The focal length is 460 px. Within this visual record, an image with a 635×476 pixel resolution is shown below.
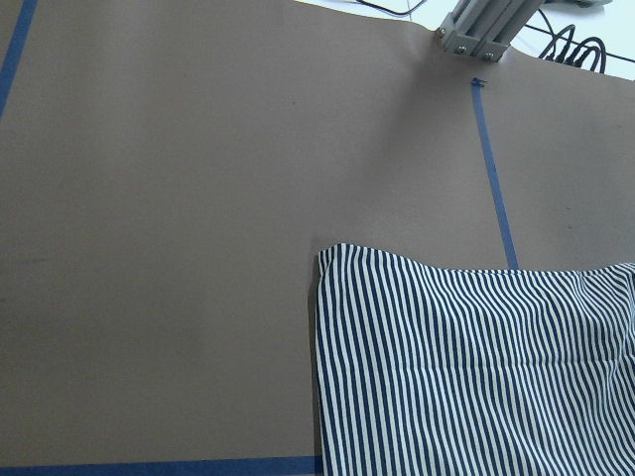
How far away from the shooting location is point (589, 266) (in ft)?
1.33

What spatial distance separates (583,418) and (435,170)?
22.5 centimetres

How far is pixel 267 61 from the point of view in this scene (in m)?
0.40

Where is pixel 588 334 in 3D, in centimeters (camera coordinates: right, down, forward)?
(21.8, 7.6, 37.1)

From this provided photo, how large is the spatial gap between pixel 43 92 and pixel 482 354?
1.216 feet

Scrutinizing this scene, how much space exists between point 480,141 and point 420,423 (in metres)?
0.26

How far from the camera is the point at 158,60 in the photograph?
369 millimetres

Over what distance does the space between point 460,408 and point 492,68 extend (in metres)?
0.35

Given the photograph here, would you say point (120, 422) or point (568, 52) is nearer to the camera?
point (120, 422)

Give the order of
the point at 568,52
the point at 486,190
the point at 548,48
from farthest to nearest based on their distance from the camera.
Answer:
the point at 568,52, the point at 548,48, the point at 486,190

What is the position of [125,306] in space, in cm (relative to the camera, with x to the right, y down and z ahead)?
(-11.9, 4.1, 28.6)

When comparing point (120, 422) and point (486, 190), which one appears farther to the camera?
point (486, 190)

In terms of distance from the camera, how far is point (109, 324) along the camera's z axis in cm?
27.9

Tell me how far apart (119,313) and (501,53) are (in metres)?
0.43

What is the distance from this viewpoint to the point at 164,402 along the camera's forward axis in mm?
271

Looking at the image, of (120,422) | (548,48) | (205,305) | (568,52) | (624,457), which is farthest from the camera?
(568,52)

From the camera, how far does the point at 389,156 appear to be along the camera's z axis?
0.39 meters

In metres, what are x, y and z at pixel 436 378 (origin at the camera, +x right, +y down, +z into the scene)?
(0.082, 0.096, 0.322)

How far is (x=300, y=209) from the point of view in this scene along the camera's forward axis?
1.146 ft

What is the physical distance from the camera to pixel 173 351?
11.15 inches

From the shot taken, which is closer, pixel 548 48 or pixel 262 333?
pixel 262 333

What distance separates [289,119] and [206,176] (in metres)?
0.09

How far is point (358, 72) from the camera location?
0.42m
